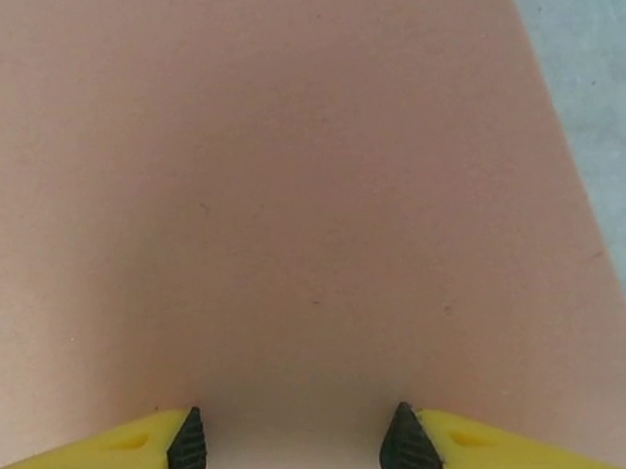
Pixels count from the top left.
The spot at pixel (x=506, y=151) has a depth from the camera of 11.5 cm.
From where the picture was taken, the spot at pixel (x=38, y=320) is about 11.8 cm away.
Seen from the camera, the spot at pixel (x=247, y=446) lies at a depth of 12.0 cm.
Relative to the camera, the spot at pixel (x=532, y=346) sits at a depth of 12.2 cm.
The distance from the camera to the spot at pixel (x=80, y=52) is 11.1 cm.
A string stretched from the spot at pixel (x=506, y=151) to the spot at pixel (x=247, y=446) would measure 8.0 cm.
